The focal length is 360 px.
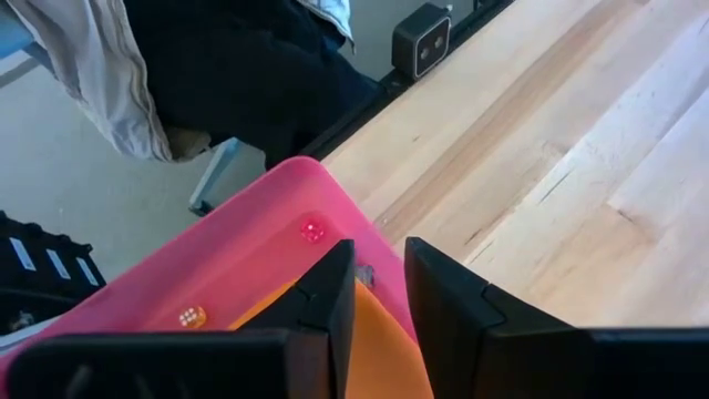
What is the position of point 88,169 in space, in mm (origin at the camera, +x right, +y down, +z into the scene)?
(-991, -109, 1334)

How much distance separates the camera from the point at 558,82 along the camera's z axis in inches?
12.85

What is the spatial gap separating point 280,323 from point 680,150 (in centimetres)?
36.8

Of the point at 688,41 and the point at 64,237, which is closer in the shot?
the point at 688,41

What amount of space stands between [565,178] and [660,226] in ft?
0.241

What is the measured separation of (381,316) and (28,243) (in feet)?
1.497

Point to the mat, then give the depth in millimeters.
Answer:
(223, 255), 270 millimeters

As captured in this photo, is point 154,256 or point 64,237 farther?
point 64,237

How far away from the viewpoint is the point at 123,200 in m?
1.274

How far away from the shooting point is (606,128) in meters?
0.305

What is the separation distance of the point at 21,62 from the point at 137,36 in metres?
1.465

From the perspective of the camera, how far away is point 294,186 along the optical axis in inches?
10.30

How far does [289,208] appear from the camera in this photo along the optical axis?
0.280 m

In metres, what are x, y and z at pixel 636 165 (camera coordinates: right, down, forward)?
(0.230, -0.026, 0.289)

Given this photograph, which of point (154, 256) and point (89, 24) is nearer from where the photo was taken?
point (154, 256)

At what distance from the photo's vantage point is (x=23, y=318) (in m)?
0.329

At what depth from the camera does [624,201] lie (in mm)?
278

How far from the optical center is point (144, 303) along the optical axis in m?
0.248
